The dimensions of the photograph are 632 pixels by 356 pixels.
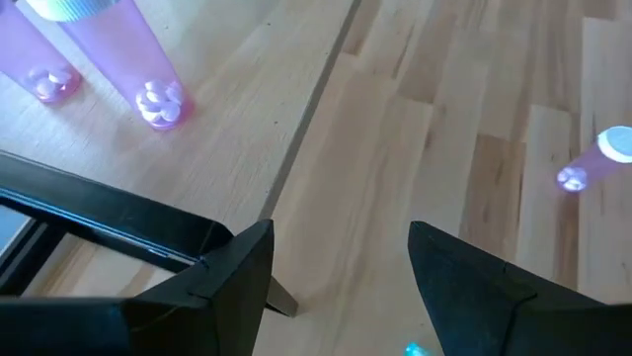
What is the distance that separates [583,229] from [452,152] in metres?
0.12

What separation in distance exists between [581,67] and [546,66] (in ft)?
0.11

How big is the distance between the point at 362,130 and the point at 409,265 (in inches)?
5.23

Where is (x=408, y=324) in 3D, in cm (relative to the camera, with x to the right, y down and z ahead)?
(6.7, 10.7, 23.6)

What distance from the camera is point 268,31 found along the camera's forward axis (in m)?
0.38

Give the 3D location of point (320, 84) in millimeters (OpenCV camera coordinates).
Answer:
(3, -102, 339)

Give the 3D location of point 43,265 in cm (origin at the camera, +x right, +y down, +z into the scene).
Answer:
(-23.4, 7.2, 27.0)

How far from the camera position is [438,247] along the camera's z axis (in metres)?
0.09

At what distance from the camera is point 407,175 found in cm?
28.6

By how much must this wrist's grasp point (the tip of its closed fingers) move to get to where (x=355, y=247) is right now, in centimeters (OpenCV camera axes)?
(2.0, 3.6, 15.2)

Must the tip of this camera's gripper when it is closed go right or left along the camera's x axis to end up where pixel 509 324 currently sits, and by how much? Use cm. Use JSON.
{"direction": "right", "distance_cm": 2.7}

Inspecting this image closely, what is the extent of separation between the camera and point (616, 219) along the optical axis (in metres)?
0.26

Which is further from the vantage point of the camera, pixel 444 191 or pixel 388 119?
pixel 388 119

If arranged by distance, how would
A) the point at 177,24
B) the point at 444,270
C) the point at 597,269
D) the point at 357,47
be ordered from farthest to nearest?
the point at 177,24 > the point at 357,47 > the point at 597,269 > the point at 444,270

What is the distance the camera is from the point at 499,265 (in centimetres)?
7.4

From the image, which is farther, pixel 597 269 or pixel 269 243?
pixel 597 269

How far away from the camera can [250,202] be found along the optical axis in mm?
284

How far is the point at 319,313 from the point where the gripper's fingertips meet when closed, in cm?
15.7

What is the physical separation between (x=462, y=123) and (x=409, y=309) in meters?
0.18

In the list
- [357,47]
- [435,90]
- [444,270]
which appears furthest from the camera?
[357,47]

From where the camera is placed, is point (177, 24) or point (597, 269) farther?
point (177, 24)

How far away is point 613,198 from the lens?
0.27 metres

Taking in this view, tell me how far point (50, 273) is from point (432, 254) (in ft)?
1.04

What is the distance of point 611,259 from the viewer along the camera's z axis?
245 mm

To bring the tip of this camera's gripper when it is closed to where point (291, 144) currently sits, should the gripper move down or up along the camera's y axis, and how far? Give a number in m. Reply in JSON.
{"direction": "up", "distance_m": 0.053}

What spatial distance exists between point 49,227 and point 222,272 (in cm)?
29.1

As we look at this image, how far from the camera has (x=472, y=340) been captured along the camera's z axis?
73 millimetres
